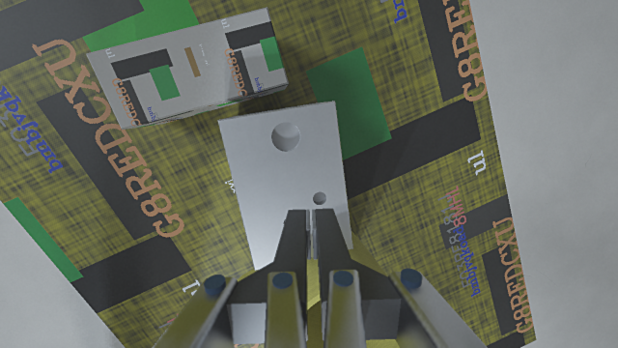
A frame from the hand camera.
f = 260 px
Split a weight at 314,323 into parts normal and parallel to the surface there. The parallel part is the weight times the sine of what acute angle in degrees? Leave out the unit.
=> 88
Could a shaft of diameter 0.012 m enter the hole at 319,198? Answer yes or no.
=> No.
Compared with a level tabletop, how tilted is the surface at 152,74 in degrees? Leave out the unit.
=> 0
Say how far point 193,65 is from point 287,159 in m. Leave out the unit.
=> 0.069
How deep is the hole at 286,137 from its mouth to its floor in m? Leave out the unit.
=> 0.004
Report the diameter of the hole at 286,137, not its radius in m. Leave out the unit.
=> 0.015
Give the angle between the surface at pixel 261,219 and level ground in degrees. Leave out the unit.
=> 0
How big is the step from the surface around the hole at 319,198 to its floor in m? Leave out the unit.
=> 0.005
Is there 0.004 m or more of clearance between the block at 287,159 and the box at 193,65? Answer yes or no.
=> Yes.
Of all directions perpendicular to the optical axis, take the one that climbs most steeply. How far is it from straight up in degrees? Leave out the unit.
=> 74
